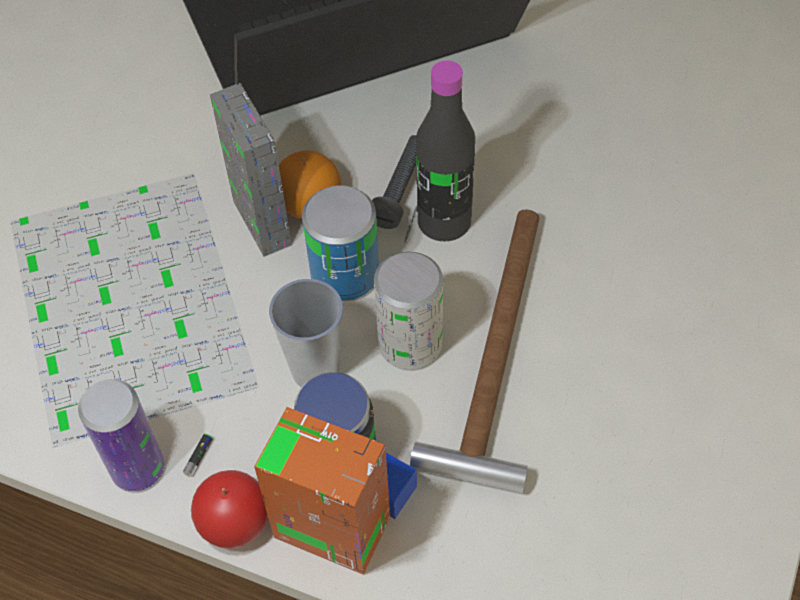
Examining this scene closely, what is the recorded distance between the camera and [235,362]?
4.032 ft

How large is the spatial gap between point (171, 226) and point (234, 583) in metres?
0.906

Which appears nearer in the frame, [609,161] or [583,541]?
[583,541]

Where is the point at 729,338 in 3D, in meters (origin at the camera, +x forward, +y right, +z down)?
(1.233, 0.340, 0.040)

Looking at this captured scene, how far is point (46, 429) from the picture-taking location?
3.908ft

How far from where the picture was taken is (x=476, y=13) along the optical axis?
1364 mm

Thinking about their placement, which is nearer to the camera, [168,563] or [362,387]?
[362,387]

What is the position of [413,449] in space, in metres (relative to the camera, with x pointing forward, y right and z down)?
(1.141, 0.013, 0.143)

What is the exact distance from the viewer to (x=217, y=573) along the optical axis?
2.046 m

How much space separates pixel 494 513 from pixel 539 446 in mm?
84

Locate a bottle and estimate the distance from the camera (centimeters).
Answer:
(445,159), 119.2 centimeters

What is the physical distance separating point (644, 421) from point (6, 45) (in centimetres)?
90.5

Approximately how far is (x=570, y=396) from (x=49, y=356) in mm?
536

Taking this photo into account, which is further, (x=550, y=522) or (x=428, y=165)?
(x=428, y=165)

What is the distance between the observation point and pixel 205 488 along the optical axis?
1.086m

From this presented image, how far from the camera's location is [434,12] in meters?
1.313

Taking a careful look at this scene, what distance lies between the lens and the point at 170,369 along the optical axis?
1.226 meters

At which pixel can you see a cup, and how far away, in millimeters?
(306,319), 1189 millimeters

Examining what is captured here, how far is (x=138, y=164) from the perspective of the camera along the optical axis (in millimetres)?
1378
